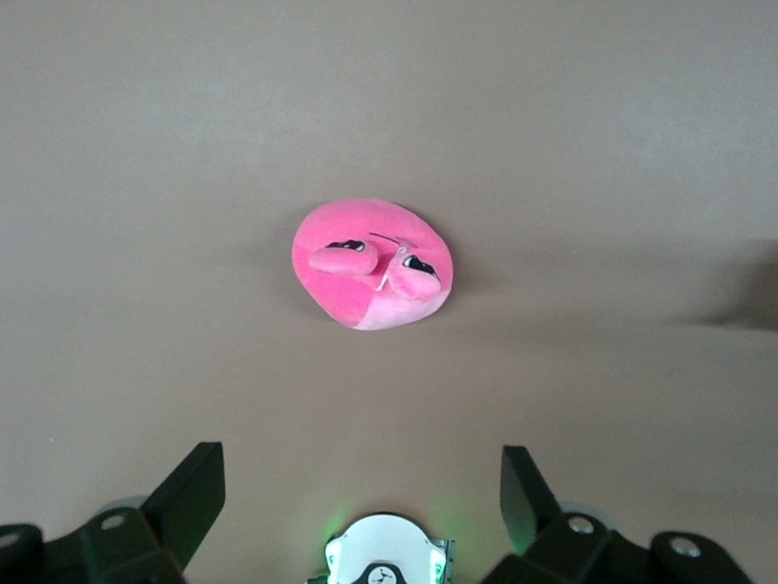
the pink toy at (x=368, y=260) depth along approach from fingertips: 279 mm
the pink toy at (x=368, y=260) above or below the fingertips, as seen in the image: above
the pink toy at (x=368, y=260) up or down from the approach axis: up
